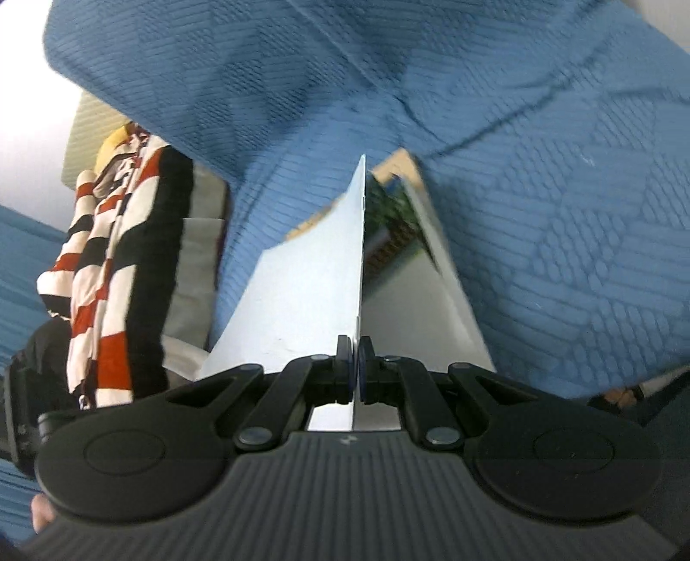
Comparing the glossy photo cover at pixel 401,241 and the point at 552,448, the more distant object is the glossy photo cover at pixel 401,241.
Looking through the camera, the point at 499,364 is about 7.5 inches away.
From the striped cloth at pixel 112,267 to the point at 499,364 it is 23.6 inches.
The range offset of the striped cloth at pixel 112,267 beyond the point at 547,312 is 11.0 inches.
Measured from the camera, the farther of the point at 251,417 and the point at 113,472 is the point at 251,417.
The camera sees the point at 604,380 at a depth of 5.5 inches.
